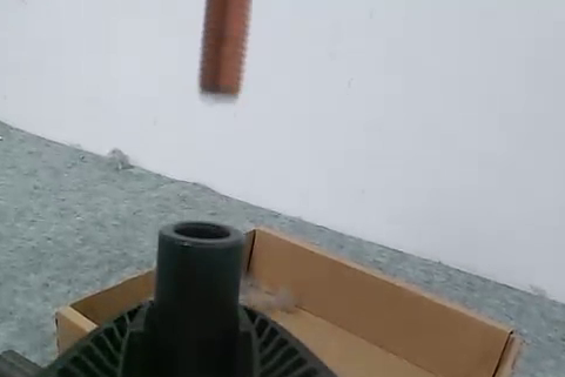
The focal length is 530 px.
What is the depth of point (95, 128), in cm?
61.4
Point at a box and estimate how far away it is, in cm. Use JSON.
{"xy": [402, 312], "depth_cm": 30.1}
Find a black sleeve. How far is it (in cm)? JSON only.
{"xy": [197, 307], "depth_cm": 10.7}
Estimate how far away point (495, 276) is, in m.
0.437
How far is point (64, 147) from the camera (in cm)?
62.0
